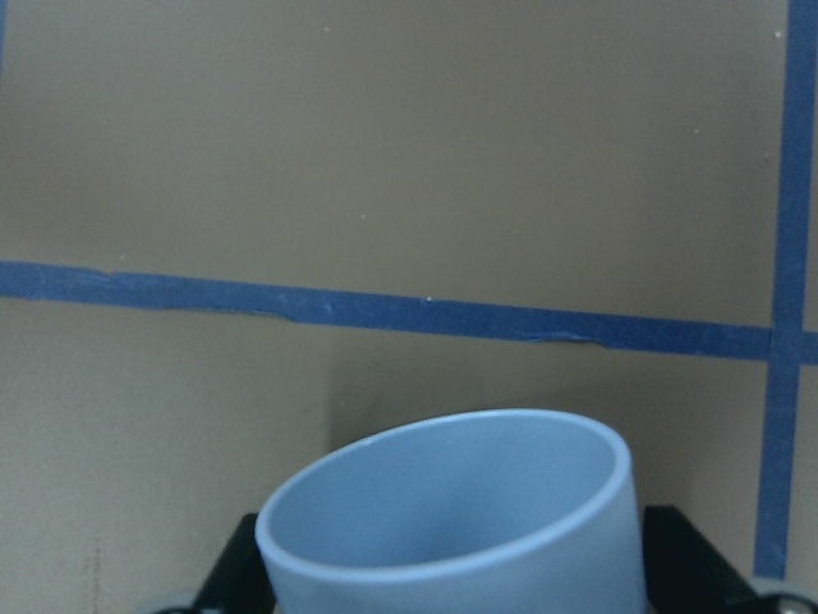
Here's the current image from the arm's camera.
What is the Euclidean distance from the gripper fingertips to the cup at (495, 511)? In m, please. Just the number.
0.014
